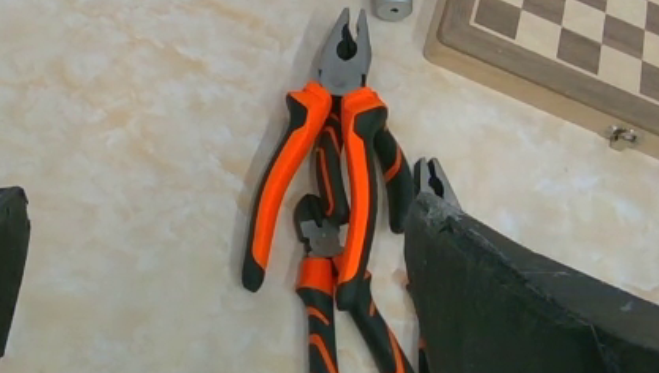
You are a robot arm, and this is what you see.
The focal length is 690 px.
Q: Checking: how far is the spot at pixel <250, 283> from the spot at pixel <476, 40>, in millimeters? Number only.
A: 234
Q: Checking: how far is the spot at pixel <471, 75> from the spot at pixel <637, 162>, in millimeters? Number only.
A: 129
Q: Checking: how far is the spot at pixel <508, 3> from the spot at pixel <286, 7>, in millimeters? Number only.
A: 158
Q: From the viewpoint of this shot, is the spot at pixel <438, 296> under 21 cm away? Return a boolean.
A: true
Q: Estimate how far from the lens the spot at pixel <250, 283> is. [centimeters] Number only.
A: 37.9
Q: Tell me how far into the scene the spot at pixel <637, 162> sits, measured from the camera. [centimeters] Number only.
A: 51.3
